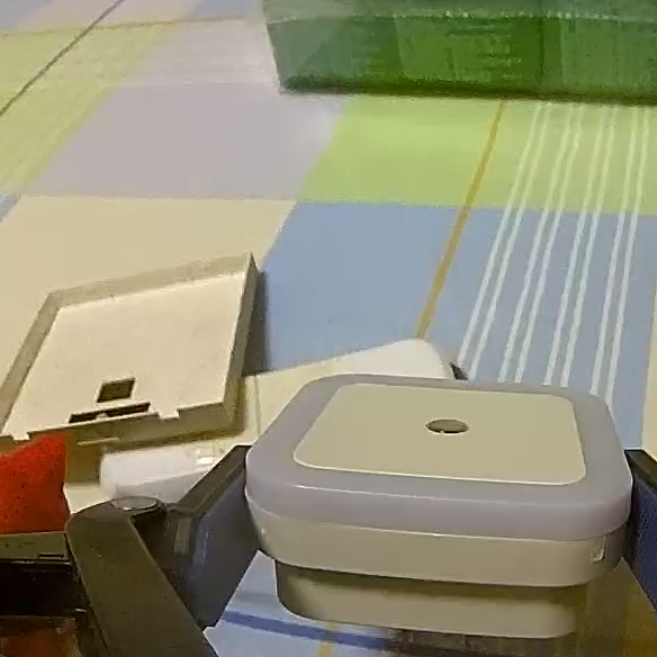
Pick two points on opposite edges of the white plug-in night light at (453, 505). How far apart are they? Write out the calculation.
True size ≈ 5.3 cm
Opposite edges: (245, 492), (628, 516)
Size in the image = √((628 − 245)² + (516 − 492)²) = 384 px
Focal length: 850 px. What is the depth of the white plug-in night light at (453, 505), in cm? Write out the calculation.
Depth = focal length × true size ÷ size in the image = 850 × 5.3 ÷ 384 = 11.7 cm
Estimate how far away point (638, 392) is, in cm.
25.1
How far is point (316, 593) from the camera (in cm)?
11.8
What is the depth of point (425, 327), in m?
0.281
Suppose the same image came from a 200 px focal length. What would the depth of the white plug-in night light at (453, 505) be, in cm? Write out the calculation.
Depth = focal length × true size ÷ size in the image = 200 × 5.3 ÷ 384 = 2.8 cm
